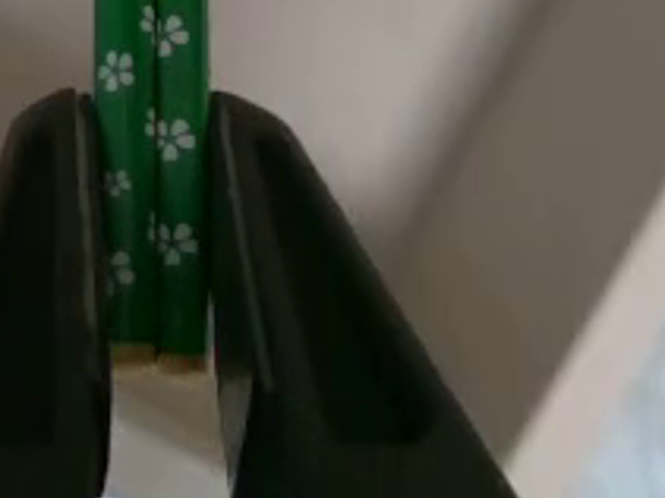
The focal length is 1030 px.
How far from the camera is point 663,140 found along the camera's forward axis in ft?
1.028

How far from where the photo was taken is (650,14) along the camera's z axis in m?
0.354

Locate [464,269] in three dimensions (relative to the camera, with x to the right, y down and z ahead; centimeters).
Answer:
(4.2, 0.6, 37.3)

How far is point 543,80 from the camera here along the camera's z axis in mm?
396

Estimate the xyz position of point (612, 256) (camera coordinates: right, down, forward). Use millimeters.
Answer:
(72, 1, 307)

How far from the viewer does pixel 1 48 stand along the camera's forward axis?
380 millimetres

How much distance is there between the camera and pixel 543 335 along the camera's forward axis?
0.317m

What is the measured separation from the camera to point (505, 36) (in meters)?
0.428

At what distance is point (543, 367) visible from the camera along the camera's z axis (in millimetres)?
310

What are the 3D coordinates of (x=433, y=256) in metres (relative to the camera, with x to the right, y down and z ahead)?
(0.034, 0.002, 0.397)

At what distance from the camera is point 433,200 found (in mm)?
421

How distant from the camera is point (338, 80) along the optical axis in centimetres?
42.0
